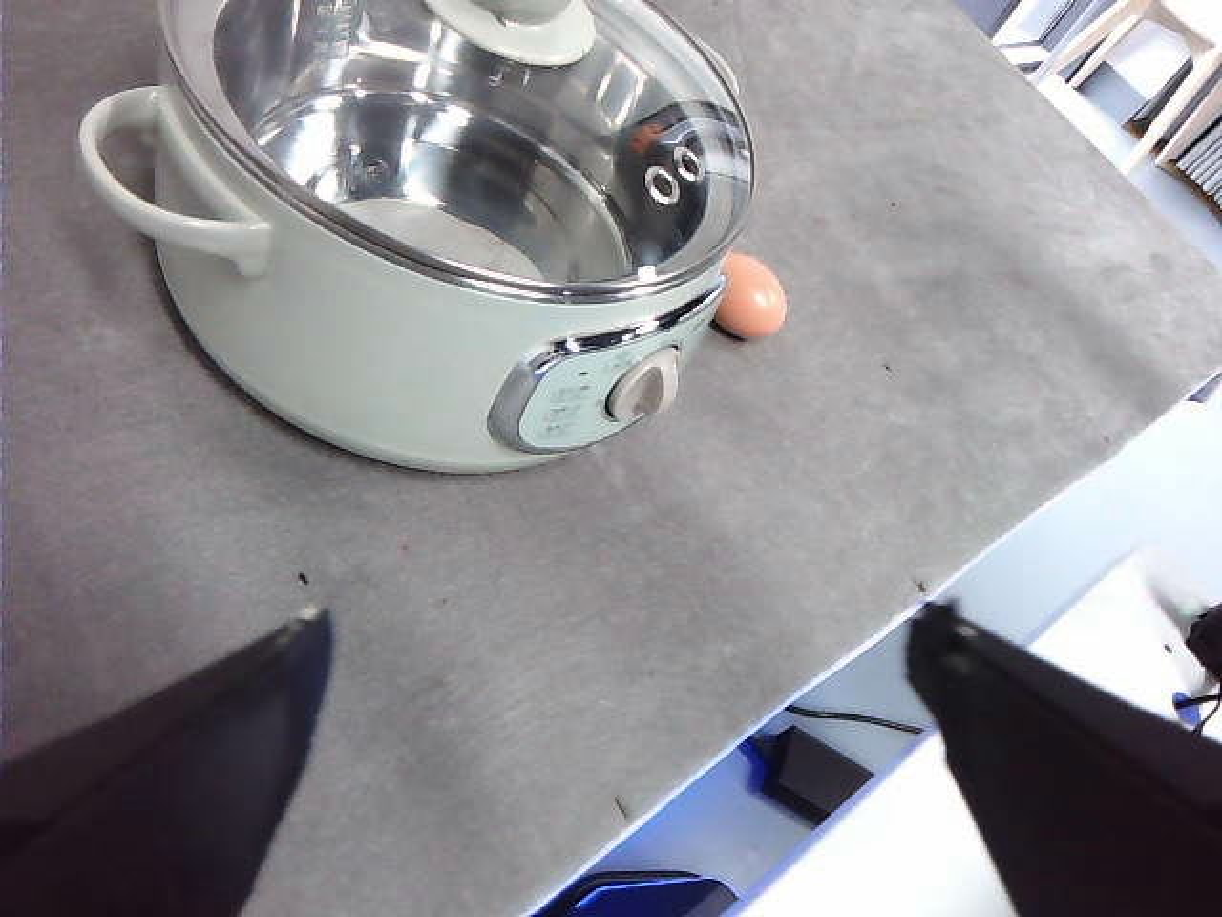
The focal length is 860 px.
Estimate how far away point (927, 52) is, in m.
0.871
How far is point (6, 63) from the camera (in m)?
0.432
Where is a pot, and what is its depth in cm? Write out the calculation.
Location: (365, 325)
Edge pixels: (149, 236), (736, 236)
Size in pixels = 736 - 149 = 587 px
Real size ~ 21.1 cm
Depth = focal length * real size / size in pixels = 860 * 21.1 / 587 = 30.9 cm
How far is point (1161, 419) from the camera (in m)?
0.689
